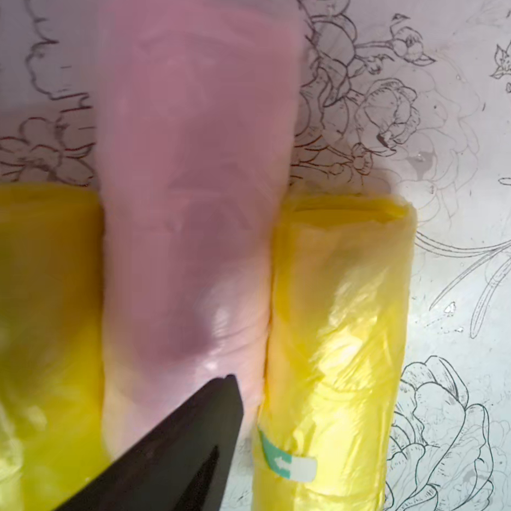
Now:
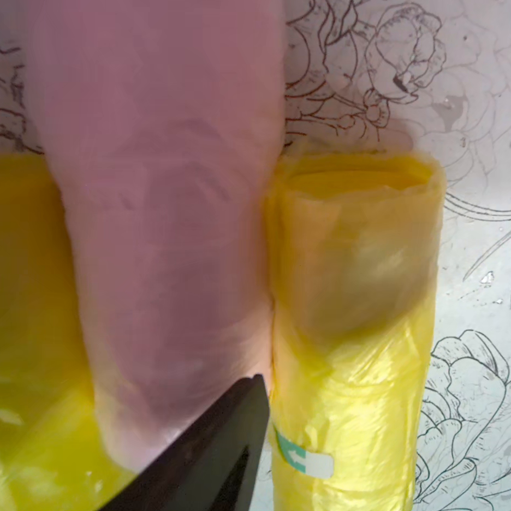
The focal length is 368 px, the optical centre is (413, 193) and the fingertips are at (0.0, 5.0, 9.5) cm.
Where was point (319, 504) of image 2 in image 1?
[300, 508]
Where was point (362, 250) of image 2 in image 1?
[352, 272]
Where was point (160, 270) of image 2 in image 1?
[186, 284]
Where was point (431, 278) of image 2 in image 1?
[404, 302]
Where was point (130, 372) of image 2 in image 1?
[149, 374]
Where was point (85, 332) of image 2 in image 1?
[108, 340]
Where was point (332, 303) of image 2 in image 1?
[325, 316]
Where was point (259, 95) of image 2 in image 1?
[278, 147]
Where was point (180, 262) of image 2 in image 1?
[203, 278]
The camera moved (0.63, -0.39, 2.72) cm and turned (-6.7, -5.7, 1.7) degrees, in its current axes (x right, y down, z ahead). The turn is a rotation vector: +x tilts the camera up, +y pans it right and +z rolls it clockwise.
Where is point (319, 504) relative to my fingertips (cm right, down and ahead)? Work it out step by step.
In image 1: (300, 508)
Lens distortion: small
Without the rotation = (300, 508) rotated by (6.7, 5.7, -1.7) degrees = (354, 436)
Parallax in y = 436 - 504 = -68 px
Pixels from centre = 436 - 193 = 243 px
Depth = (focal length × move down - pixels from centre × move ahead) / parallax = (368 × (-0.39) - 243 × 2.72) / (-68) = (-143.52 - 660.96) / (-68) = -804.48 / (-68) = 11.8 cm
Right of the camera ≈ -3.0 cm
Down from the camera ≈ 9.4 cm
From the fingertips = (right, down, depth) - fingertips = (-3.0, 9.4, 11.8) - (0.0, 5.0, 9.5) = (-3.0, 4.4, 2.3) cm
Would the fingertips close on that exact spot? no
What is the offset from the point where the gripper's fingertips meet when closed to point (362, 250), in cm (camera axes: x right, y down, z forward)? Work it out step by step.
In image 1: (352, 272)
Lens distortion: small
Without the rotation = (352, 272) rotated by (6.7, 5.7, -1.7) degrees = (392, 228)
Parallax in x = 392 - 362 = 30 px
Pixels from centre = 392 - 413 = -21 px
Depth = (focal length × move right - pixels from centre × move ahead) / parallax = (368 × 0.63 - (-21) × 2.72) / 30 = (231.84 - (-57.12)) / 30 = 288.96 / 30 = 9.6 cm
Right of the camera = (x - centre x) × depth / focal length = (362 - 413) × 9.6 / 368 = -1.3 cm
Down from the camera = (y - centre y) × depth / focal length = (250 - 193) × 9.6 / 368 = 1.5 cm
From the fingertips = (right, down, depth) - fingertips = (-1.3, 1.5, 9.6) - (0.0, 5.0, 9.5) = (-1.3, -3.5, 0.1) cm
Would the fingertips close on that exact spot? no
